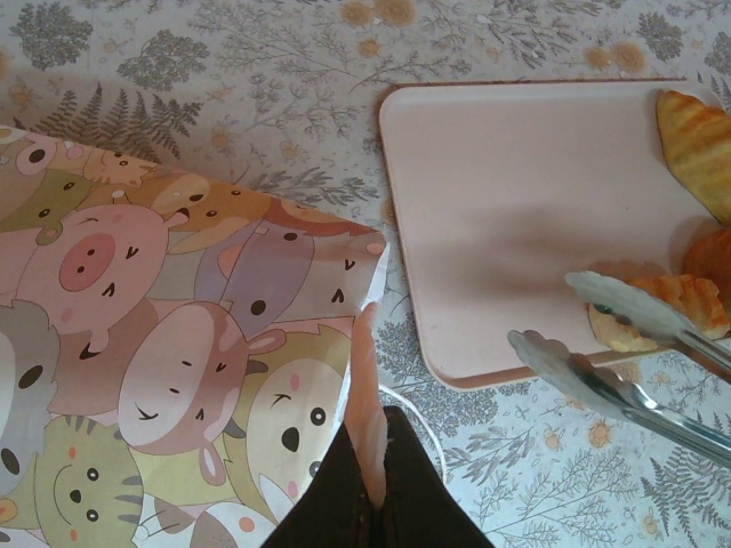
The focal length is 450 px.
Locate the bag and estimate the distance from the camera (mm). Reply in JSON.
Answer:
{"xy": [375, 457], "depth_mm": 68}

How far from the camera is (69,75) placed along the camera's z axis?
1.174ft

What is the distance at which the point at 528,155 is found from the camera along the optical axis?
1.382ft

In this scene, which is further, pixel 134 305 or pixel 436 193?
pixel 436 193

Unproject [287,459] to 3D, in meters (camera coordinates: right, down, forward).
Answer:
(-0.027, 0.064, 0.153)

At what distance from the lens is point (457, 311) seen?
372 millimetres

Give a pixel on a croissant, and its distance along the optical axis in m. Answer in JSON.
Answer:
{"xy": [697, 148], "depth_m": 0.419}

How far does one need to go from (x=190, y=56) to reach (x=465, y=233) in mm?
284

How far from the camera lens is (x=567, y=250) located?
1.329ft

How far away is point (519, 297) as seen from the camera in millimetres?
385

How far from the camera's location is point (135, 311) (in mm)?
176

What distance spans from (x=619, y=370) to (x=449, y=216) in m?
0.203

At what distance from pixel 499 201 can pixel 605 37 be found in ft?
0.810

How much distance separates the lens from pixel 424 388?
13.97 inches

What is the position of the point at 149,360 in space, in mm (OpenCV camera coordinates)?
(-81, 33, 166)

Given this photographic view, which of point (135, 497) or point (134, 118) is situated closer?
point (135, 497)

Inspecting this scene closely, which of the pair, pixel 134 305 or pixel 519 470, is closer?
pixel 134 305

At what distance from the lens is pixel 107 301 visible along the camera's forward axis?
180mm

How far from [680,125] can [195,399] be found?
0.496m
